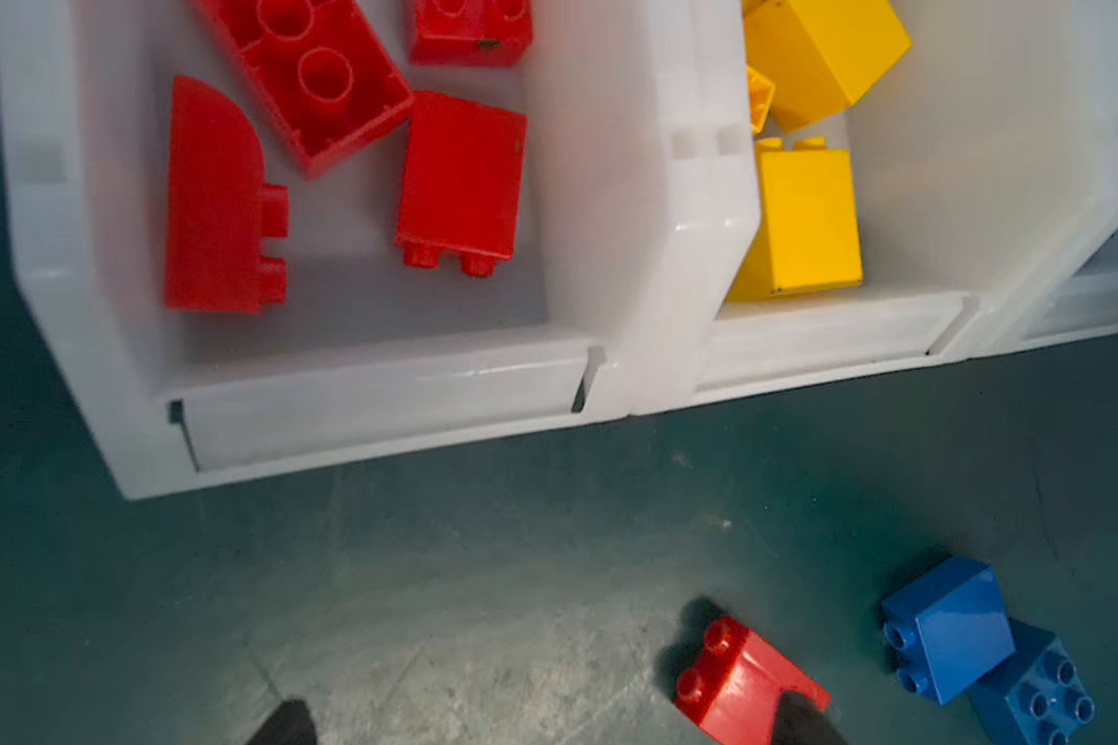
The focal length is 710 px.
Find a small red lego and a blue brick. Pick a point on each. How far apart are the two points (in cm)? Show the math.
Small red lego: pixel (726, 691), depth: about 21.5 cm
Blue brick: pixel (944, 616), depth: about 24.3 cm
Difference across the image: about 8.3 cm
Depth difference = 24.3 - 21.5 = 2.8 cm
Straight-line distance = sqrt(difference across the image^2 + depth difference^2) = sqrt(8.3^2 + 2.8^2) = 8.8 cm
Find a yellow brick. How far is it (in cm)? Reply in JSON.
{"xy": [824, 33], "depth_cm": 20.9}
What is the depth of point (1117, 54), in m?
0.183
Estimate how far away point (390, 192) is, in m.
0.198
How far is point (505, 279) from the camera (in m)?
0.207
